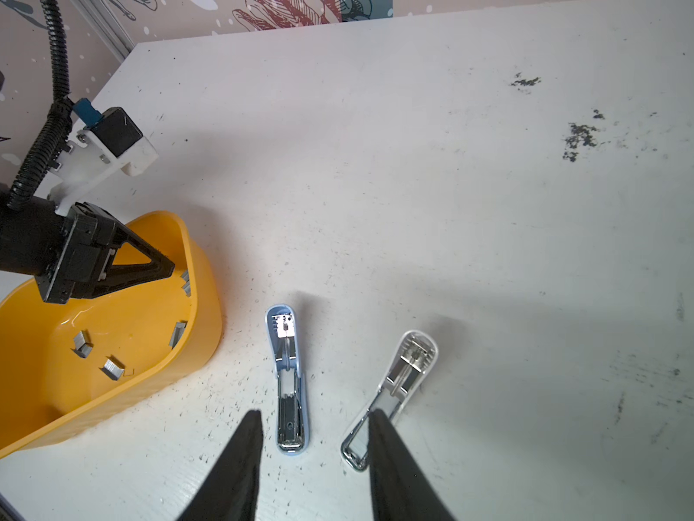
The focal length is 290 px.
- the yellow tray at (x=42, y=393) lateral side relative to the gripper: left
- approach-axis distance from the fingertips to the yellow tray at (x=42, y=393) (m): 0.16
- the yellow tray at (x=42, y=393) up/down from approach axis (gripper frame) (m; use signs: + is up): -0.18
